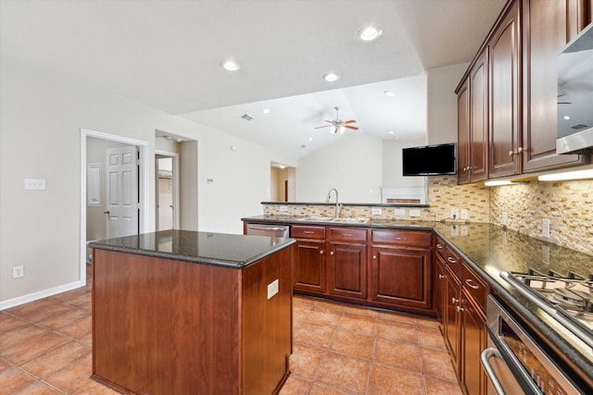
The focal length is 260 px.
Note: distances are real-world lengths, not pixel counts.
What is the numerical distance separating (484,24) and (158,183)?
5948mm

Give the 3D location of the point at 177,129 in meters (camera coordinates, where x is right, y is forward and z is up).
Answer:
(-2.14, 4.70, 1.22)

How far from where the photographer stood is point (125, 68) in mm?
2922

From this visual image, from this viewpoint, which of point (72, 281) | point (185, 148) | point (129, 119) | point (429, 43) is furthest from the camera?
point (185, 148)

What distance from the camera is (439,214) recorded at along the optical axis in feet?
9.35

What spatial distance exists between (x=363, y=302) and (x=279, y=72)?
270 centimetres

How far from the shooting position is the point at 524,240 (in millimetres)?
1748

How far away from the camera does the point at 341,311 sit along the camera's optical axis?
268cm

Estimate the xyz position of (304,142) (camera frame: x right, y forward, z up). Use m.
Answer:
(0.26, 8.47, 1.77)

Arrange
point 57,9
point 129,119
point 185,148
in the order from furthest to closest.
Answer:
point 185,148 > point 129,119 > point 57,9

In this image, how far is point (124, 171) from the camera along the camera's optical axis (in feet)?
14.0

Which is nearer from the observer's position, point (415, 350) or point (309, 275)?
point (415, 350)

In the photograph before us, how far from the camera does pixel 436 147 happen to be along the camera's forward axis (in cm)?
271

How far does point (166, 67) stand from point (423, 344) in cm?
369

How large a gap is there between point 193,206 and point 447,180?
445cm

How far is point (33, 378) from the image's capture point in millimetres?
1673

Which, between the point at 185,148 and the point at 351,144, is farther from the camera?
the point at 351,144

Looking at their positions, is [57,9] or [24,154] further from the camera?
[24,154]

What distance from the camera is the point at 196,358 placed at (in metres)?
1.31

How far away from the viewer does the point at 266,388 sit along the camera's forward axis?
145cm

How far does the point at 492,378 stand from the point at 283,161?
8285 mm

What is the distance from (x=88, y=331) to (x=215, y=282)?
188cm

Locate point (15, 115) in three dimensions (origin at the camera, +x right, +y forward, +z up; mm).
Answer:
(-2946, 2738, 864)
